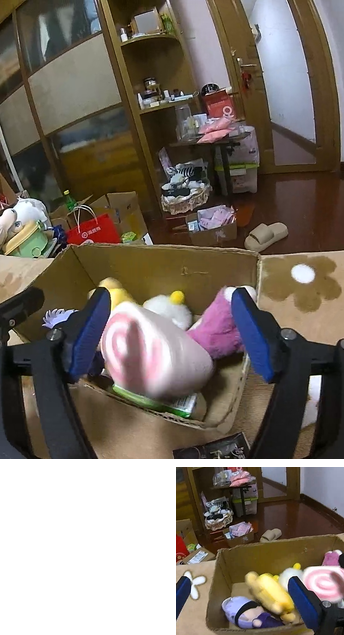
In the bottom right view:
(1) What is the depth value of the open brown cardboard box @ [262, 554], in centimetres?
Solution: Looks like 23.9 centimetres.
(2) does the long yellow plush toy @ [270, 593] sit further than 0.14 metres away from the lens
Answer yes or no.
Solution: yes
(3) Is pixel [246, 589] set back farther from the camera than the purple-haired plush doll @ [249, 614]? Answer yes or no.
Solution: yes
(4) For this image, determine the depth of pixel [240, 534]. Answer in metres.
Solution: About 1.047 metres.
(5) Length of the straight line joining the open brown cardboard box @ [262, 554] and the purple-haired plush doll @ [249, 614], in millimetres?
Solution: That's roughly 111 millimetres.
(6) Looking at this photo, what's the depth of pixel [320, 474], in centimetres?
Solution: Looks like 137.5 centimetres.
